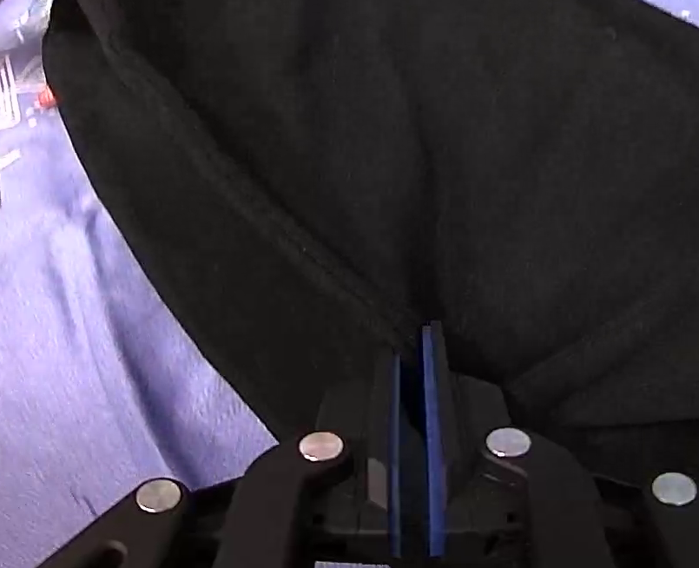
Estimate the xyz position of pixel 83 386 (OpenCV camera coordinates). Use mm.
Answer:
(-95, 39, 172)

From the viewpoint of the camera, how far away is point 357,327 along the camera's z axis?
152 millimetres

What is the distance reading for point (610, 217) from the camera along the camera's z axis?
15.3 centimetres

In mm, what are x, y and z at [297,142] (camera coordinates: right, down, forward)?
(-20, -52, 194)

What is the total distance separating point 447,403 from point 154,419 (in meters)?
0.110

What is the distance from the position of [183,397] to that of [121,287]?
0.184 ft

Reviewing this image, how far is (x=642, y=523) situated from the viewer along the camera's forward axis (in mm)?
64

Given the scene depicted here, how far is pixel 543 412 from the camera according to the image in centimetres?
13.5

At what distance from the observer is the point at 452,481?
78 millimetres

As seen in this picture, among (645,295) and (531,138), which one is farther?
(531,138)

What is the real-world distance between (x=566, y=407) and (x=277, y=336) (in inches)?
3.38

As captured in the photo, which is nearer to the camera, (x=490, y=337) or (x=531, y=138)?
(x=490, y=337)

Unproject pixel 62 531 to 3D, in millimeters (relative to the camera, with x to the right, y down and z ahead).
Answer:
(-95, 83, 143)

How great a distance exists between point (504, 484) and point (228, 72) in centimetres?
20.1

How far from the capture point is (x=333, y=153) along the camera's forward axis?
18.8 cm

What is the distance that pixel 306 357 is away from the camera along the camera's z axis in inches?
6.10

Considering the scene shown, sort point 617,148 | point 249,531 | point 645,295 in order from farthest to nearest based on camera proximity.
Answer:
point 617,148
point 645,295
point 249,531

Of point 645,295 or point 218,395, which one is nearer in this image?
point 645,295

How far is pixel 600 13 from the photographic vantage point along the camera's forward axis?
19.3cm

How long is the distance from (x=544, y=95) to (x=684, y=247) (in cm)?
7.9

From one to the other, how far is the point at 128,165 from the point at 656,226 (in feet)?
0.681

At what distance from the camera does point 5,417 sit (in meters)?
0.167

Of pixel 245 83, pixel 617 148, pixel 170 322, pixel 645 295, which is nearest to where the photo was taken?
pixel 645 295
